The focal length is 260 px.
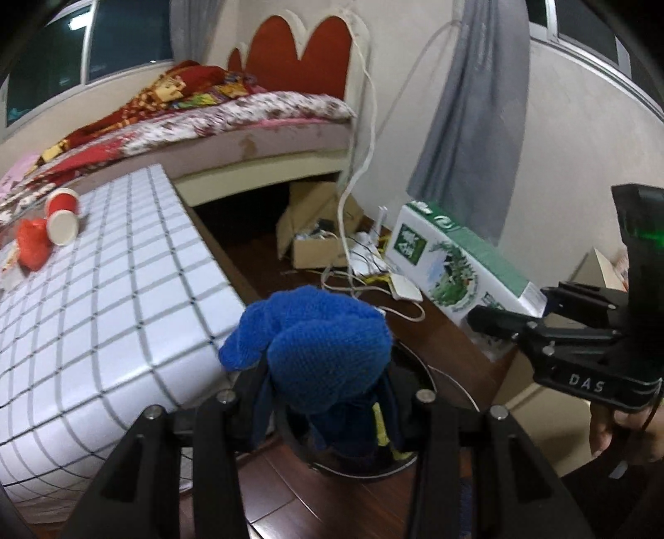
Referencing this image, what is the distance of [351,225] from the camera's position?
87.3cm

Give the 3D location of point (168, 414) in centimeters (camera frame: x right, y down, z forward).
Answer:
(-5.4, 4.6, 6.8)

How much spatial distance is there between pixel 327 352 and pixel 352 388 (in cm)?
1.8

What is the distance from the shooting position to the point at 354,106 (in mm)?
796

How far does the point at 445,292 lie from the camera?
166mm

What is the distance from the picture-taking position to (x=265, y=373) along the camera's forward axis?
3.48 inches

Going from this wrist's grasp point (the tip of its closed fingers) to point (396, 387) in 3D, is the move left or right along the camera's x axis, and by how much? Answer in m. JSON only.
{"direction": "right", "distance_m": 0.026}

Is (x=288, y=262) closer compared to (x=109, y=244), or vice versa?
(x=109, y=244)

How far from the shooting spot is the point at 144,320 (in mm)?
151

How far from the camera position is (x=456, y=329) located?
2.415ft

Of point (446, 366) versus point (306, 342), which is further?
point (446, 366)

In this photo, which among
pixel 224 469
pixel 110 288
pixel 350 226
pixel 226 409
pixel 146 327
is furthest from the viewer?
pixel 350 226

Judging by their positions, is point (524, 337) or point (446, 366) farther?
point (446, 366)

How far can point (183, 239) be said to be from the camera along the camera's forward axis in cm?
22.4

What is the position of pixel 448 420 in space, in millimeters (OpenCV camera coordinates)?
(37, 41, 61)

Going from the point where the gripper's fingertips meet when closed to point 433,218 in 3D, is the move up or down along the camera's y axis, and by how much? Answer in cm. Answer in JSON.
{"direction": "up", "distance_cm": 8.2}

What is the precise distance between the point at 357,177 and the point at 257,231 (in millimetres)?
587

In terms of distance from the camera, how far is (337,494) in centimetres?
38.6

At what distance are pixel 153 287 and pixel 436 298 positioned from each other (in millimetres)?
222

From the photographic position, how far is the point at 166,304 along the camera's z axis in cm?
16.4

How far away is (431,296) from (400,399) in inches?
4.67

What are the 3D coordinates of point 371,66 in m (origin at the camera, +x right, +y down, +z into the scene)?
(0.178, -0.817, 0.689)

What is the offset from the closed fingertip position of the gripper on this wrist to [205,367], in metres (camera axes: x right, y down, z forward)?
(-0.077, 0.020, 0.017)

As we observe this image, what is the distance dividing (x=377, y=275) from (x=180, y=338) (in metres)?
0.75

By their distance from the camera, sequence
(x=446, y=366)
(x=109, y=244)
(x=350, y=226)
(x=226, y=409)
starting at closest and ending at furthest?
(x=226, y=409) → (x=109, y=244) → (x=446, y=366) → (x=350, y=226)

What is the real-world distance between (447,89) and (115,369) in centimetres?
76.3

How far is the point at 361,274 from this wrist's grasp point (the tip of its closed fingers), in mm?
737
